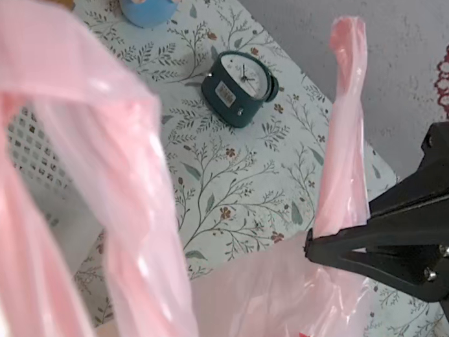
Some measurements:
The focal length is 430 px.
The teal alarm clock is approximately 95 millimetres in width.
